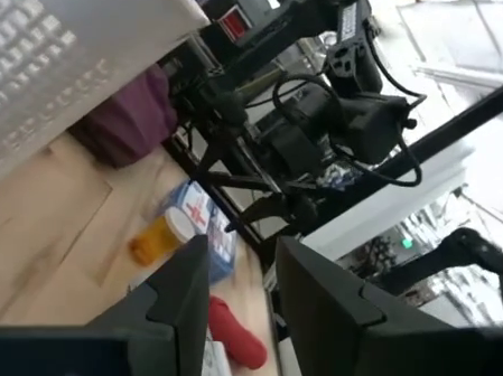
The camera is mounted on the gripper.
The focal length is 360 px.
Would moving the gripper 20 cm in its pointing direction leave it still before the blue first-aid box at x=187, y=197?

Yes.

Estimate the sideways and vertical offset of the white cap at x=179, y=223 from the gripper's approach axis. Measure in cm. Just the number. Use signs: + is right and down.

(-4.6, 12.0)

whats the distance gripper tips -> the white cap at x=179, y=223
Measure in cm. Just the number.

30.0

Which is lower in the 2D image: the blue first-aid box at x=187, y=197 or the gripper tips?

The gripper tips.

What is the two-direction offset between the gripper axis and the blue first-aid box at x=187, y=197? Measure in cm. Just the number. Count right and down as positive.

(-4.6, 13.7)

